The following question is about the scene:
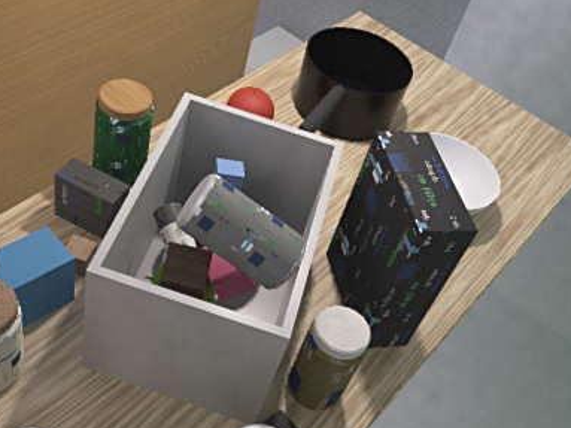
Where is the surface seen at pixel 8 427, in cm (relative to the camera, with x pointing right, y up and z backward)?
(-28.3, -21.7, -74.0)

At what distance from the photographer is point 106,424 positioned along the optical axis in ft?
2.519

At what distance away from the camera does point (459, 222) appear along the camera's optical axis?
0.785 meters

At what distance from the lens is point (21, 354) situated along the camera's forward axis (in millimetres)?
760

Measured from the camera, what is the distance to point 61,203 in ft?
3.041

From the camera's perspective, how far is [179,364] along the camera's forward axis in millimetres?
760

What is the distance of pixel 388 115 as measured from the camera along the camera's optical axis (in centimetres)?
117.8

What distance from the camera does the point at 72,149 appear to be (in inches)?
54.30

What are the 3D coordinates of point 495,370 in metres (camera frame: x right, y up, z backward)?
(0.554, -0.415, -1.998)

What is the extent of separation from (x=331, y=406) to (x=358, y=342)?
0.366ft

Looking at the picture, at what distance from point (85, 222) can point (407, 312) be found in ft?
1.345

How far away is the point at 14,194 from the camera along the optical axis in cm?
131.5

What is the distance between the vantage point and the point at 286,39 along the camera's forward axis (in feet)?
7.222

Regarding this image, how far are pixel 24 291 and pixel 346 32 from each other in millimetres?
698

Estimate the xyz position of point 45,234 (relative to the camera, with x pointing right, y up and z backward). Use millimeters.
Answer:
(-268, -23, -823)
